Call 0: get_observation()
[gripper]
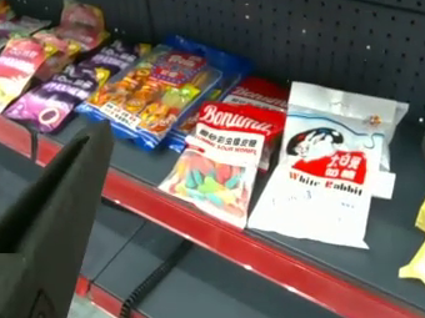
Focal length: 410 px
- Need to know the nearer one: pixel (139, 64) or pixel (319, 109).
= pixel (319, 109)
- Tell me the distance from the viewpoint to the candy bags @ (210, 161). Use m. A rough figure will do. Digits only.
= 0.54
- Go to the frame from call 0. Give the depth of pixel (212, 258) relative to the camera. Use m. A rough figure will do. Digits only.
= 0.90
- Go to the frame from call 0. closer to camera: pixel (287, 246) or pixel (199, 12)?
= pixel (287, 246)
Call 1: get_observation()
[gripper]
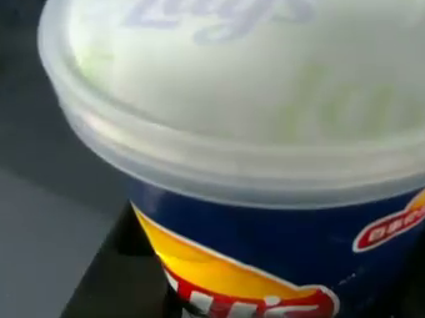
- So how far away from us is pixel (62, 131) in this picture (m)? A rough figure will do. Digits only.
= 0.33
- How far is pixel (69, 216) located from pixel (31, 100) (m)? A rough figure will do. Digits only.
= 0.13
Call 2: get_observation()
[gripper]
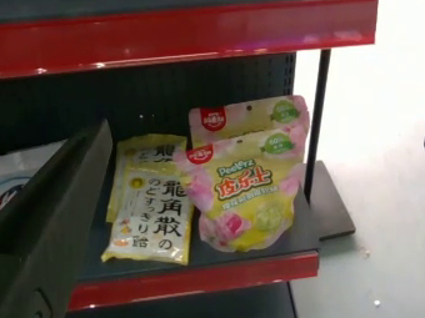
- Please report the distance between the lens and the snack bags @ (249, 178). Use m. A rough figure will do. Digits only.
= 0.57
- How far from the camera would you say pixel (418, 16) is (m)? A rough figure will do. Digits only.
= 2.06
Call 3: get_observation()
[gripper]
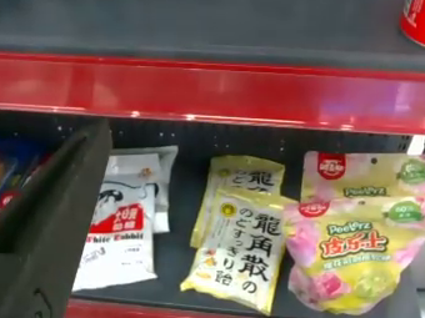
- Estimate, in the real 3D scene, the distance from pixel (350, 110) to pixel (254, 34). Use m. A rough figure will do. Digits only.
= 0.08
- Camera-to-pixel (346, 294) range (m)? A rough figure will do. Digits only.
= 0.53
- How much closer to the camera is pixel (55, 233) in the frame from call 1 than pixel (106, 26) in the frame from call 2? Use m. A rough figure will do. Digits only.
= 0.04
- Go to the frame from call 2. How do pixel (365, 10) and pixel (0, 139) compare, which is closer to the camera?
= pixel (365, 10)
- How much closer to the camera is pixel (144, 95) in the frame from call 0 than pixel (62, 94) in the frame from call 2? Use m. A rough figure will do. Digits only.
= 0.11
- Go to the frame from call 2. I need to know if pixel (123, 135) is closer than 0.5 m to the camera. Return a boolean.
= False
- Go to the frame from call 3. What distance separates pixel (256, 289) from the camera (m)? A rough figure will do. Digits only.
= 0.58
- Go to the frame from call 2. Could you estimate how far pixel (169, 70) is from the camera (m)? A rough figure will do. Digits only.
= 0.73
